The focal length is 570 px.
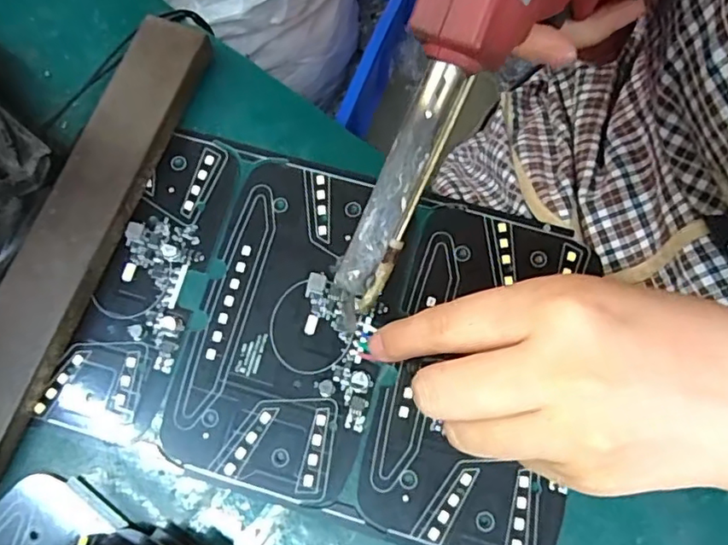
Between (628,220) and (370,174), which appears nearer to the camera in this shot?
(370,174)

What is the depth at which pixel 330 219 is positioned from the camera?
24.5 cm

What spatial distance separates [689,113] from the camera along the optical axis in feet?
0.783

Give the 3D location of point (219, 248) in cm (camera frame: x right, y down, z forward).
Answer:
(-6.1, -1.0, 24.0)

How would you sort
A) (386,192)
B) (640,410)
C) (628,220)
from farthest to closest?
(628,220) → (386,192) → (640,410)

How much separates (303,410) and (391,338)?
0.047 m

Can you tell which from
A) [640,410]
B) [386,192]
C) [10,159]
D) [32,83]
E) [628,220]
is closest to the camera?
[640,410]

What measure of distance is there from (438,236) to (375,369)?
0.062 metres

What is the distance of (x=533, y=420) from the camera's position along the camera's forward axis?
17.2 centimetres

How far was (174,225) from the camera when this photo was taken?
0.241m

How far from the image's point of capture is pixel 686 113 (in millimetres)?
241

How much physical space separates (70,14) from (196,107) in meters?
0.080

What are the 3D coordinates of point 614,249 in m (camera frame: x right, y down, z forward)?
(0.137, -0.013, 0.326)

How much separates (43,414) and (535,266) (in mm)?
207

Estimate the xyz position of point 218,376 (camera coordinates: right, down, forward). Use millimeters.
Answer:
(-59, 42, 229)

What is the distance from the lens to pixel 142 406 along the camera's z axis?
0.227 metres

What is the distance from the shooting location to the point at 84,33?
0.261 meters

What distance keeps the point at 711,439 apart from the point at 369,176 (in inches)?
5.98

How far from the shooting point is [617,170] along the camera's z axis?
0.330 meters

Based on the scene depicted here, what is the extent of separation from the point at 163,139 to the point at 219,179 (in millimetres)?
29

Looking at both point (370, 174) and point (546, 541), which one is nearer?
point (546, 541)

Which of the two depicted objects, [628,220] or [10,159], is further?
[628,220]

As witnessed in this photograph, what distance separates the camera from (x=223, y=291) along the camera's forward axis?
23.6 centimetres
